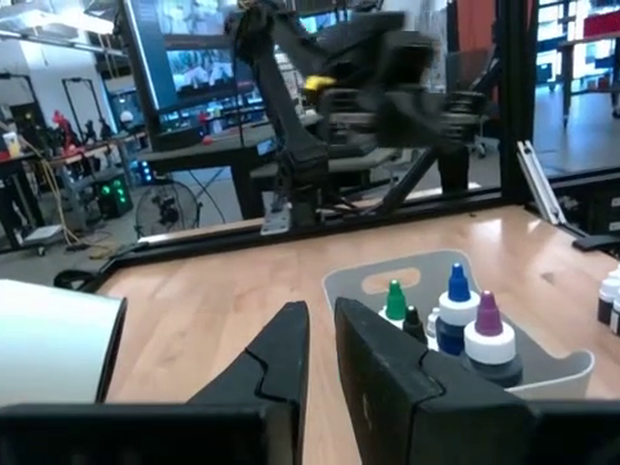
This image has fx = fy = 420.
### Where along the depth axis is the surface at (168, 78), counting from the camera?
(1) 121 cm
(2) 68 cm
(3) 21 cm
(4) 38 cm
1

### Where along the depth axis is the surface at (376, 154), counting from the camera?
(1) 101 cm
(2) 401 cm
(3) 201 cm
1

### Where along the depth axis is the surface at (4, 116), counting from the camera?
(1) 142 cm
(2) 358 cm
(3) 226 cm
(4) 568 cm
2

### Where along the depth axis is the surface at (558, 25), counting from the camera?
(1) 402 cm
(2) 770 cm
1

